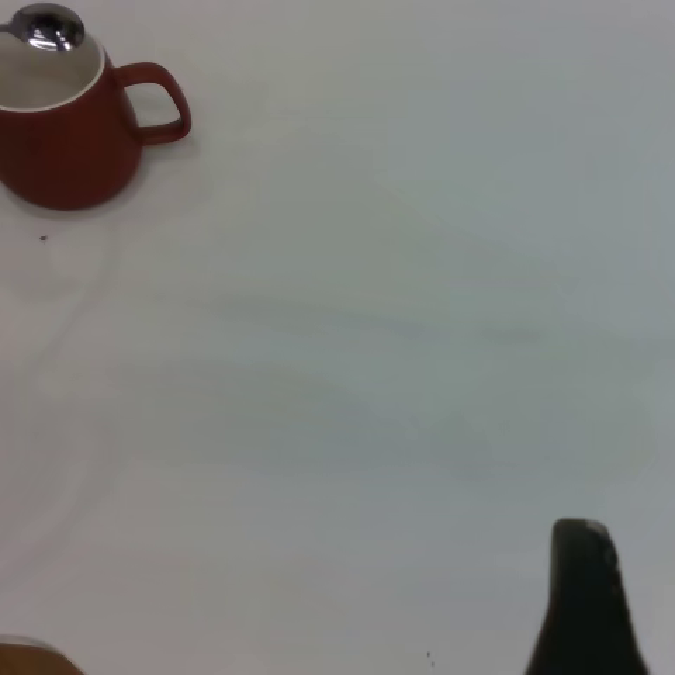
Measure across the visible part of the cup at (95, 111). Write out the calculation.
Physical span ≈ 10.2 cm
Endpoints: (95, 38), (95, 206)
Span in the image = 206 - 38 = 168 px
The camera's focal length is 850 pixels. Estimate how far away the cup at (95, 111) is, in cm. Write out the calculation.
Depth = focal length * physical span / span in the image = 850 * 10.2 / 168 = 51.6 cm
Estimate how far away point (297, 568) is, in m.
0.454
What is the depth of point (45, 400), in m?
0.494
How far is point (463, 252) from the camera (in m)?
0.564
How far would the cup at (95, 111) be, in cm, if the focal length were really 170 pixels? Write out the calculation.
Depth = focal length * physical span / span in the image = 170 * 10.2 / 168 = 10.3 cm
